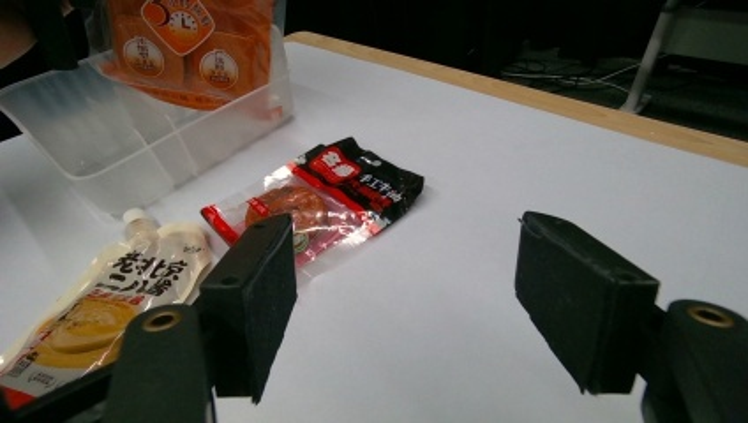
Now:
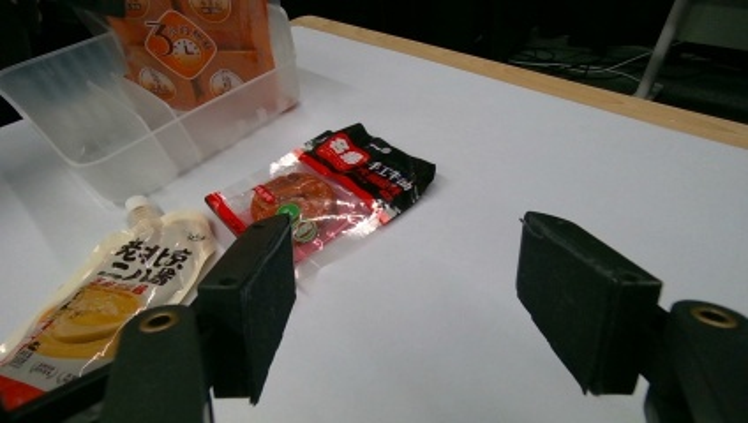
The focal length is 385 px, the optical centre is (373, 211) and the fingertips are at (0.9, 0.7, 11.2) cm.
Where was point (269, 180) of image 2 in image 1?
[263, 193]
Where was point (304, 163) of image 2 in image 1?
[297, 175]
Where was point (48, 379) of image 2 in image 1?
[47, 388]
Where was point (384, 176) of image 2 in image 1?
[374, 188]
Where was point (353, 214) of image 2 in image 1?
[344, 225]
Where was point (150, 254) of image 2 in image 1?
[147, 266]
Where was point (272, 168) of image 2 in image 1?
[266, 181]
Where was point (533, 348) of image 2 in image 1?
[528, 350]
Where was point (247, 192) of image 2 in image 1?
[242, 205]
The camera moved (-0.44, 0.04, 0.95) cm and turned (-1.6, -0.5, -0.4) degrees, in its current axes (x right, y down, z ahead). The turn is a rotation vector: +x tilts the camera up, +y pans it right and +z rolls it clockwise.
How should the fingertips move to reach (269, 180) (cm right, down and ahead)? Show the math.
In image 1: (263, 193)
Lens distortion: small
Corrected for the turn = (263, 193) rotated by (1.6, 0.5, 0.4) degrees = (267, 182)
Disparity in x = 267 - 269 = -2 px, too small to triangulate
Depth ~ 31.2 cm
Right of the camera = (x - centre x) * depth / focal length = (269 - 373) * 31.2 / 385 = -8.4 cm
Down from the camera = (y - centre y) * depth / focal length = (180 - 211) * 31.2 / 385 = -2.5 cm
From the fingertips = (right, down, depth) - fingertips = (-8.4, -2.5, 31.2) - (0.9, 0.7, 11.2) = (-9.3, -3.2, 20.0) cm
Between the fingers? no
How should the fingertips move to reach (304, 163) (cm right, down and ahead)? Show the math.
In image 1: (297, 175)
Lens distortion: small
Corrected for the turn = (297, 175) rotated by (1.6, 0.5, 0.4) degrees = (301, 164)
Disparity in x = 301 - 304 = -3 px, too small to triangulate
Depth ~ 32.2 cm
Right of the camera = (x - centre x) * depth / focal length = (304 - 373) * 32.2 / 385 = -5.8 cm
Down from the camera = (y - centre y) * depth / focal length = (163 - 211) * 32.2 / 385 = -4.0 cm
From the fingertips = (right, down, depth) - fingertips = (-5.8, -4.0, 32.2) - (0.9, 0.7, 11.2) = (-6.7, -4.7, 21.0) cm
Between the fingers? no
